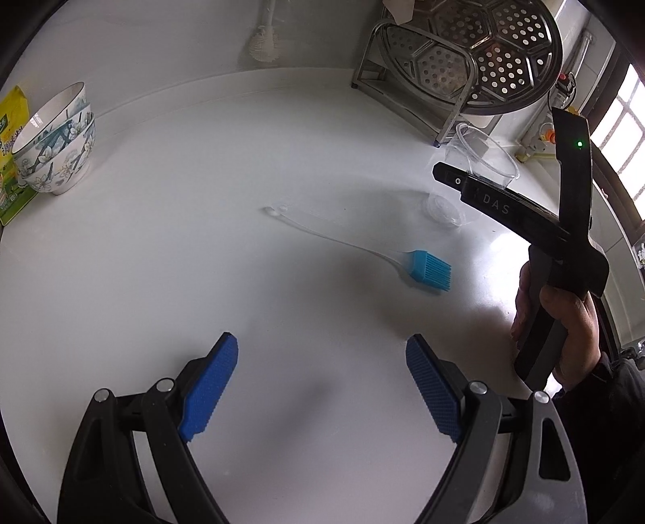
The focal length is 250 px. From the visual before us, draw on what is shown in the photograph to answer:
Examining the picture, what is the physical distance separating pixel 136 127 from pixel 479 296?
1.484ft

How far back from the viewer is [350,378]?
142mm

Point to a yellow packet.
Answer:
(12, 121)

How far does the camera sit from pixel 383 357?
152mm

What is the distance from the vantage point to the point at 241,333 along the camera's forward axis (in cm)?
14.2

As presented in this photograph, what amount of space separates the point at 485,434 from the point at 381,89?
0.48 m

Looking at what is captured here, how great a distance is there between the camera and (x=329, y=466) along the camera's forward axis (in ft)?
0.37

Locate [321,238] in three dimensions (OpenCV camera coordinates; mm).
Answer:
(0, -24, 188)

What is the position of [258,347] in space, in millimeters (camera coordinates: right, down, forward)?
(-39, 46, 140)

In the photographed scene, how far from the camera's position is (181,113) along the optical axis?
24.6cm

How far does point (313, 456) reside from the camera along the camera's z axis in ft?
0.37

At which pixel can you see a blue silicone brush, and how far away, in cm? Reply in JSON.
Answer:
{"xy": [427, 268], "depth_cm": 18.5}

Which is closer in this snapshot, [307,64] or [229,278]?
[229,278]

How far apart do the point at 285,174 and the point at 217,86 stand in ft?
0.71

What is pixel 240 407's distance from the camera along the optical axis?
120mm

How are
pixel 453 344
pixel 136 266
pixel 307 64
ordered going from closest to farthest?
pixel 136 266 < pixel 453 344 < pixel 307 64

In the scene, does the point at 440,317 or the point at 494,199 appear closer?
the point at 494,199

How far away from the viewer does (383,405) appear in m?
0.14

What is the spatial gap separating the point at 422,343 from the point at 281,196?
159 mm
